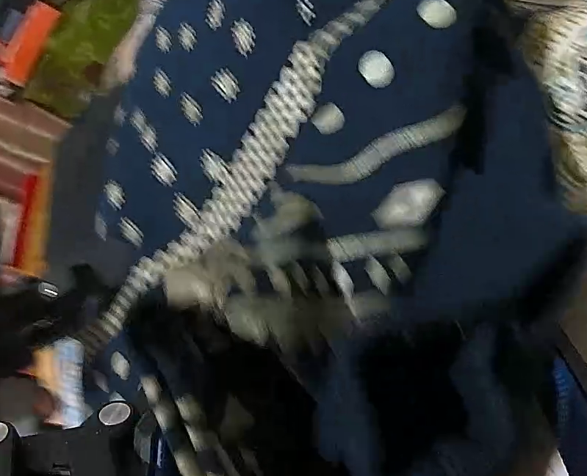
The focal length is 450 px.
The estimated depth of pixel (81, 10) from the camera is 131.5 centimeters.
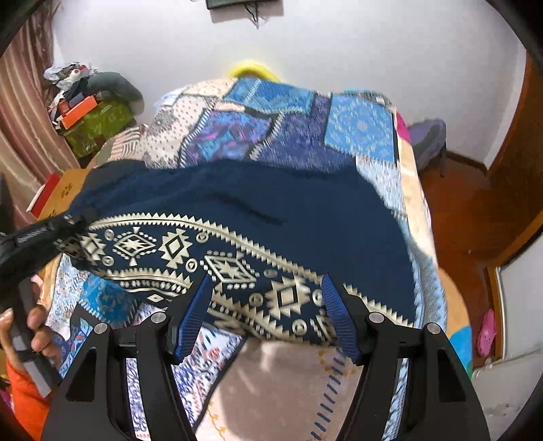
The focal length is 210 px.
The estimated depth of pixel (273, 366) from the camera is 16.2 centimeters.
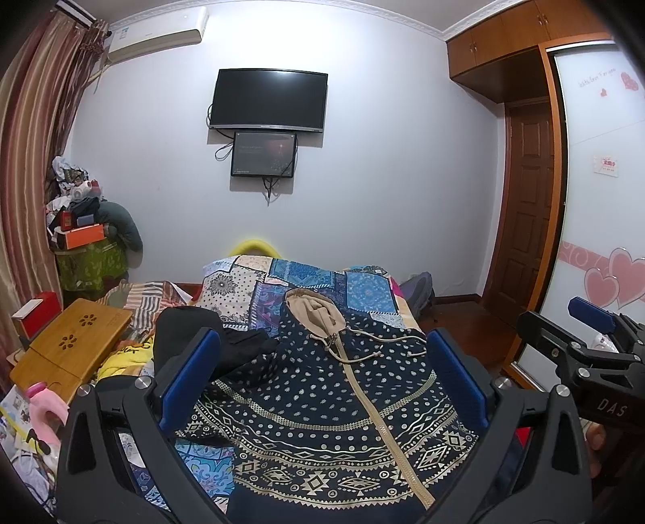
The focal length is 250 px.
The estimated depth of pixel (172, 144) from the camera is 129.5 centimeters.
